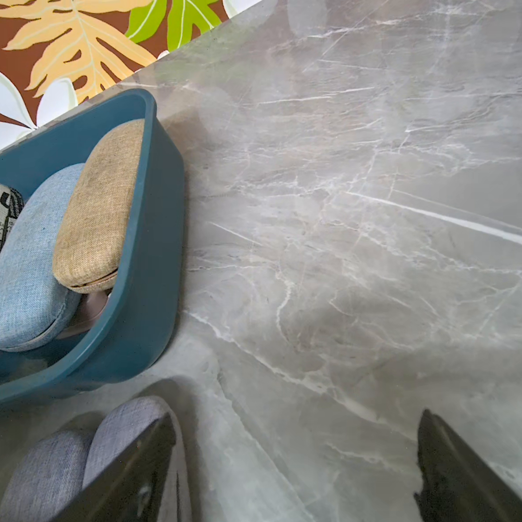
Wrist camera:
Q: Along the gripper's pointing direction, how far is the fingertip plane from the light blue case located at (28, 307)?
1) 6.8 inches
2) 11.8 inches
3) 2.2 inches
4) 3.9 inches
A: 4)
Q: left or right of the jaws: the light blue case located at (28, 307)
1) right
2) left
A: 2)
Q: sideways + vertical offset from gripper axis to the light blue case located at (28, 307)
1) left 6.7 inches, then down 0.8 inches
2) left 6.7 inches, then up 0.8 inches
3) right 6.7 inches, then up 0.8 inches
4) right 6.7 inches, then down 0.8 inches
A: 1)
